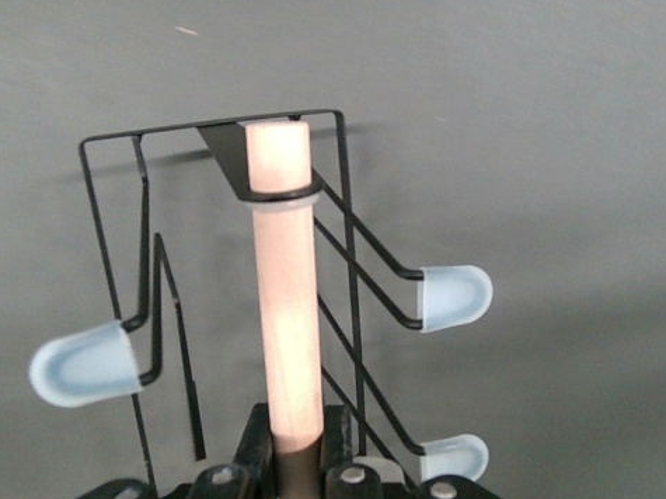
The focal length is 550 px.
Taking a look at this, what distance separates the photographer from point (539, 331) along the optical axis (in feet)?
1.287

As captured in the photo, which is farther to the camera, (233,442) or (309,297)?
(233,442)

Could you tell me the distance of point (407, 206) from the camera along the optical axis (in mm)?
364

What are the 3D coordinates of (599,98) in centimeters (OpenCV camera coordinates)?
(18.0, -10.2, 36.6)

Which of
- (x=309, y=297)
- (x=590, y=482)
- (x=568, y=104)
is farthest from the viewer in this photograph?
(x=590, y=482)

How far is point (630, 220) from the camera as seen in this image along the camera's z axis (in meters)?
0.385

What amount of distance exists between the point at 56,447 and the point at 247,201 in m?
0.332

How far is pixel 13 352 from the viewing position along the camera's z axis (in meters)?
0.349

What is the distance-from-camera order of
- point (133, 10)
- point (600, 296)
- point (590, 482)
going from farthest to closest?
point (590, 482)
point (600, 296)
point (133, 10)

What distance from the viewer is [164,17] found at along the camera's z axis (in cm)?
32.4

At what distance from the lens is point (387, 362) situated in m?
0.382

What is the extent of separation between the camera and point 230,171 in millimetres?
125

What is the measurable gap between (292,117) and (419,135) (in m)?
0.084

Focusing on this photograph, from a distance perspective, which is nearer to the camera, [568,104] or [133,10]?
[133,10]

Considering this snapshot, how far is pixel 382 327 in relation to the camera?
377 mm

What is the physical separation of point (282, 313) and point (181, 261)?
0.244 meters

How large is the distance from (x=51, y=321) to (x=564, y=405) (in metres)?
0.368

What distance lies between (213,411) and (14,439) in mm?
132

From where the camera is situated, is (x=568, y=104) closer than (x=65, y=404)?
No

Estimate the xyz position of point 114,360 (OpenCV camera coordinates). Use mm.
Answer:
(-58, 29, 142)

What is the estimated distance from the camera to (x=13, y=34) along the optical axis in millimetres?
315

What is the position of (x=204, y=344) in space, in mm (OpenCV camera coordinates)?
(-86, 63, 363)

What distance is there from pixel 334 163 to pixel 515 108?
126mm
